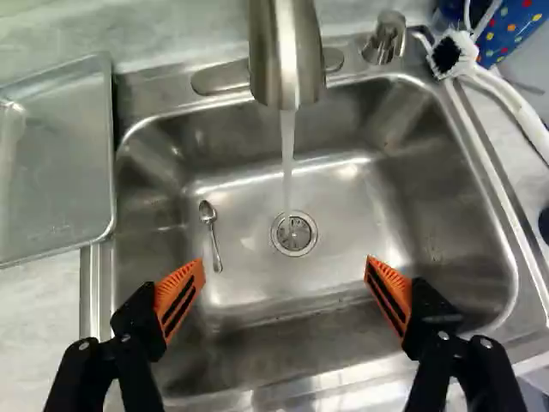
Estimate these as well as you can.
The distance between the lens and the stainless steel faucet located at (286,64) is 12 cm.
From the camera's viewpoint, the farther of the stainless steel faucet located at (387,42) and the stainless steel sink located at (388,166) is the stainless steel sink.
